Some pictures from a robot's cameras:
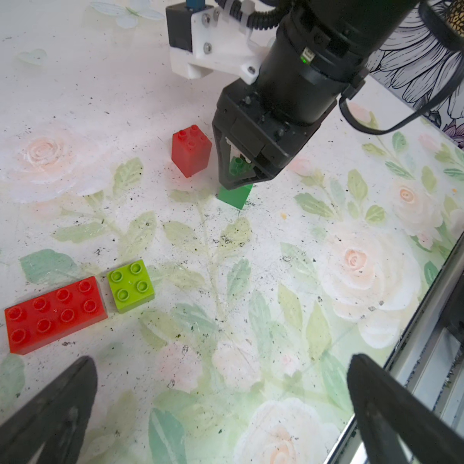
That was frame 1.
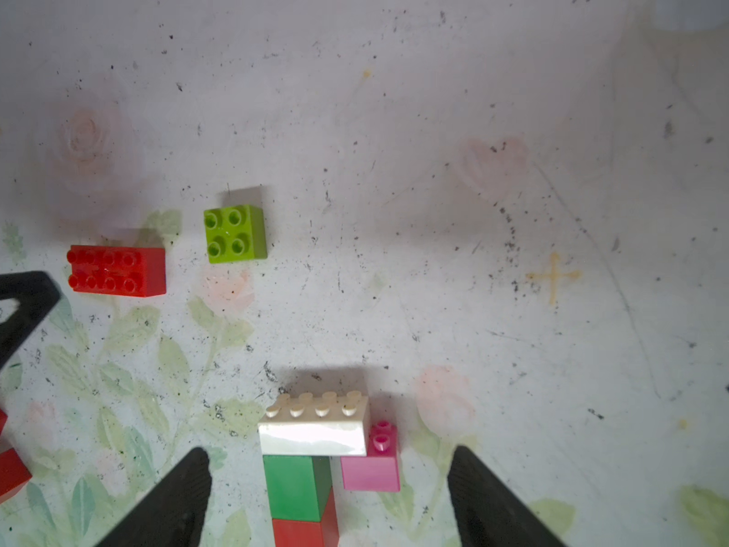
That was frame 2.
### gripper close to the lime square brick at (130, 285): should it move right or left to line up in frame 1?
Left.

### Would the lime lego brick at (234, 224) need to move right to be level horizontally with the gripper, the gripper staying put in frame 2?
Yes.

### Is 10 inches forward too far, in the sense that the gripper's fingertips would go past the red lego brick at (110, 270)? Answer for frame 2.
Yes.

